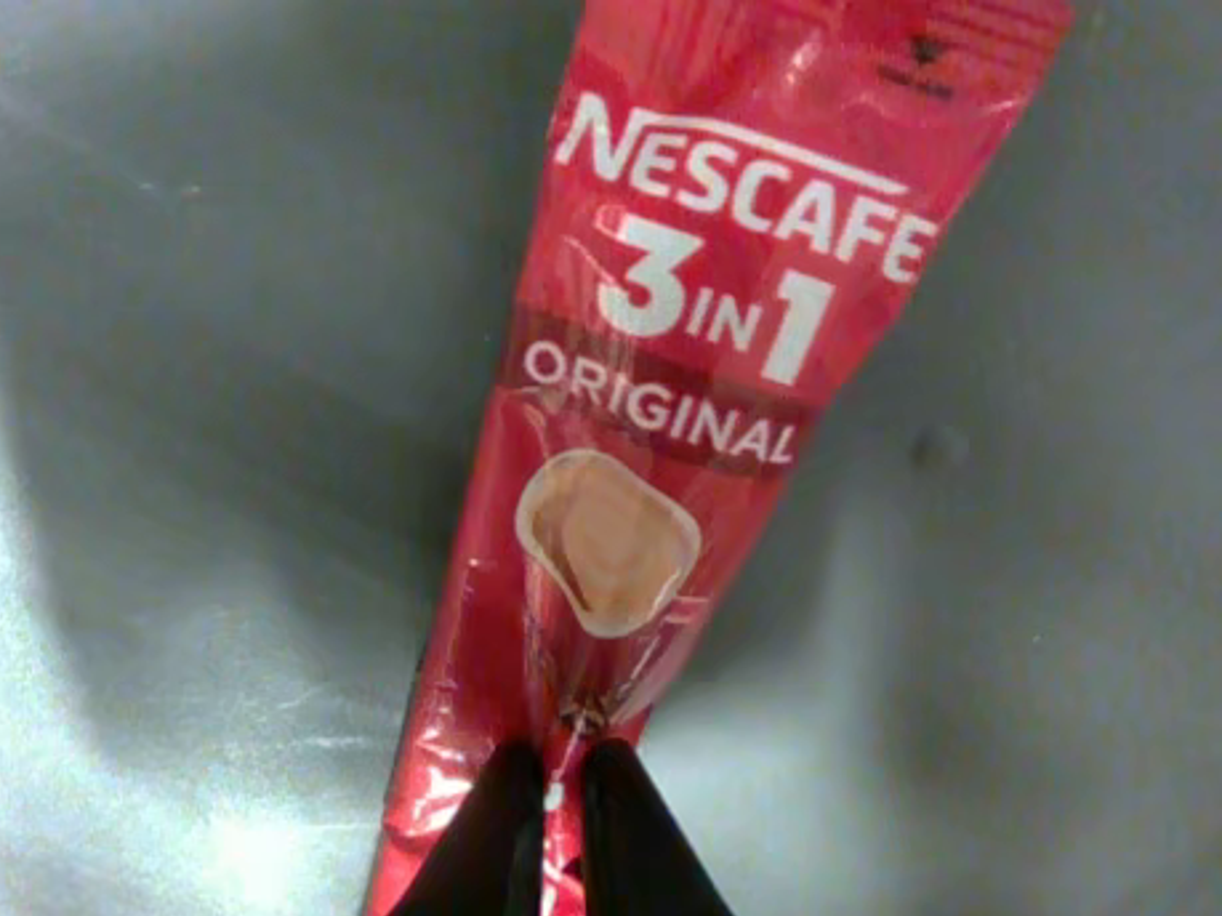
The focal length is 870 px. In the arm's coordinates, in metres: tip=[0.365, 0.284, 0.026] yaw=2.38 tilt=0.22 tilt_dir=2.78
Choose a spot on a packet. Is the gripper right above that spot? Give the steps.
Packet: at (776, 131)
Spot straight below the gripper: (528, 742)
Offset right in the picture ≈ 0.019 m
Offset up in the picture ≈ 0.067 m
Picture right, in the arm's axes = (cos(yaw), sin(yaw)) = (cos(2.38), sin(2.38)) = (-0.724, 0.690)
Picture up, in the arm's axes = (-sin(yaw), cos(yaw)) = (-0.690, -0.724)
Move = offset right × picture right + offset up × picture up = 0.019 × (-0.724, 0.690) + 0.067 × (-0.690, -0.724) = (-0.060, -0.035) m
Target = tip + move = (0.365, 0.284) + (-0.060, -0.035) = (0.305, 0.249) m
Distance to move = √((-0.060)² + (-0.035)²) = 0.069 m
Lined up (within 0.02 m)? 0.069 ≥ 0.02, so no
